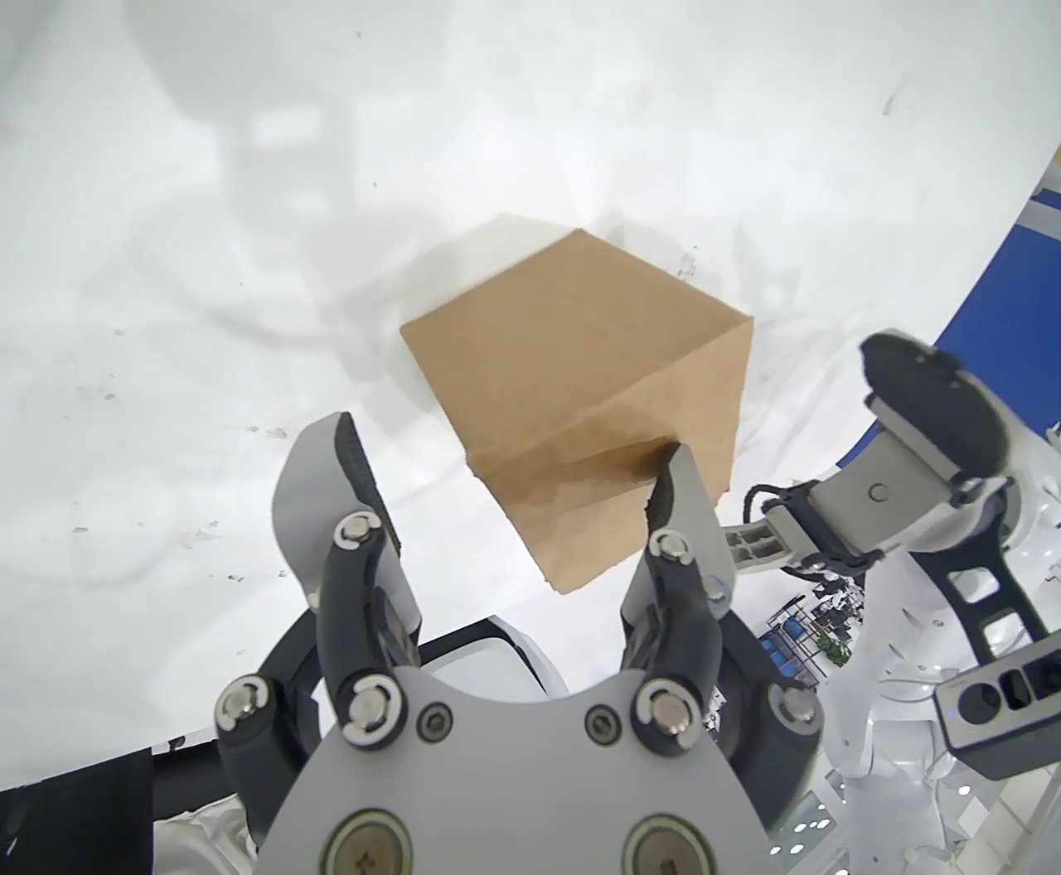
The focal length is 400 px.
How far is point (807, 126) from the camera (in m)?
0.16
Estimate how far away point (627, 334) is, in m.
0.11
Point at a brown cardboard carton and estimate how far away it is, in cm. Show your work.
Position in the image: (565, 372)
Edge pixels: (470, 467), (746, 315)
Size in the image = √((746 − 470)² + (467 − 315)²) = 315 px
Real size ≈ 8.3 cm
Depth = focal length × real size ÷ size in the image = 400 × 8.3 ÷ 315 = 10.5 cm
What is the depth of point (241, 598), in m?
0.20
